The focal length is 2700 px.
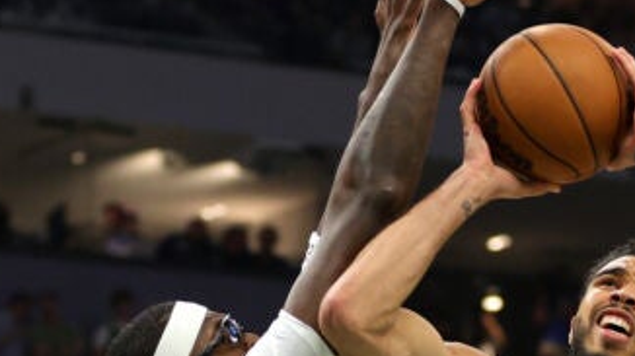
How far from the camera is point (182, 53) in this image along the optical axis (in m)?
23.5

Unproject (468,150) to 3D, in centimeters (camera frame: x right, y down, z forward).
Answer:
(32, -6, 573)

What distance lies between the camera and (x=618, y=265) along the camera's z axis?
597cm

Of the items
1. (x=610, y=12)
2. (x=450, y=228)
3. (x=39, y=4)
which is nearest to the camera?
(x=450, y=228)

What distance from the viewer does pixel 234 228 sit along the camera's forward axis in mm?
23908

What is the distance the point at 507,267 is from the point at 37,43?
842cm

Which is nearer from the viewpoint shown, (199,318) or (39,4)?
(199,318)

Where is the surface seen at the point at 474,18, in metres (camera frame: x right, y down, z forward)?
(1.40, -1.42, 24.11)

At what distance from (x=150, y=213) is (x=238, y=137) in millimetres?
3118

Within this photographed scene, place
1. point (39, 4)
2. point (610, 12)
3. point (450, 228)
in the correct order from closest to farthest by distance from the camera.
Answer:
point (450, 228), point (39, 4), point (610, 12)

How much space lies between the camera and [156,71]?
23.4 metres

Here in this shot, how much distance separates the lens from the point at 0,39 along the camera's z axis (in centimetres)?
2264

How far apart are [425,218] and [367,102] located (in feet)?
1.72

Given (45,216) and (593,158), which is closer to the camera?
(593,158)

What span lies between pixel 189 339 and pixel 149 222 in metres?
21.7

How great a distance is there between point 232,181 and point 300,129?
84.5 inches

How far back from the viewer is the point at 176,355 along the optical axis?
221 inches

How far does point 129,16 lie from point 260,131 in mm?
1574

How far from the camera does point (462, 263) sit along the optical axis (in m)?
29.5

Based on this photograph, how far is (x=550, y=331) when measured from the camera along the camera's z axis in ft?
75.1

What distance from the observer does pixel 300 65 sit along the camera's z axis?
23978 mm

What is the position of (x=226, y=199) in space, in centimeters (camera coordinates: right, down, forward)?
(-89, 21, 2675)

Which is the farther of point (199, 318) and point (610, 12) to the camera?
point (610, 12)
